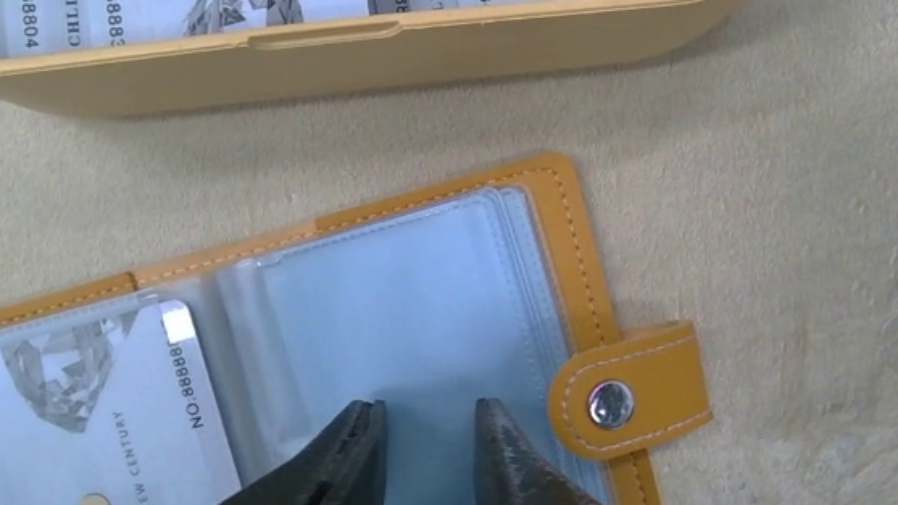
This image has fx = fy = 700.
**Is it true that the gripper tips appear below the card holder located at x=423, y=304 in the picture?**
Yes

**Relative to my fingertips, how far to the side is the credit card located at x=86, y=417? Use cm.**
7.4 cm left

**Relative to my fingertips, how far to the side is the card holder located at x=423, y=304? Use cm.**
0.1 cm left

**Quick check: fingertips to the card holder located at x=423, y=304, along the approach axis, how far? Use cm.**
Around 1.7 cm

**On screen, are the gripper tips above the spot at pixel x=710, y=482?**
Yes

